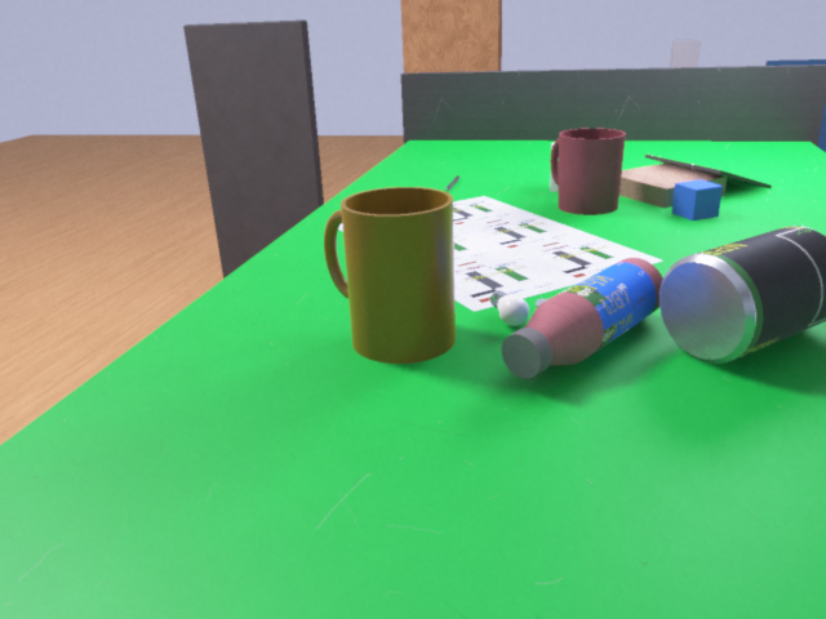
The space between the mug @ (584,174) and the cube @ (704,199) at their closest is 59 mm.
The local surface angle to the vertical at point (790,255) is 58 degrees.
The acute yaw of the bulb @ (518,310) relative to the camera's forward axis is 19 degrees.
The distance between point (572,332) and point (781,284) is 135 mm.
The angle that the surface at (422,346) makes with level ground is 90 degrees.
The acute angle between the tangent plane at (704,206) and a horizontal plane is 90 degrees.
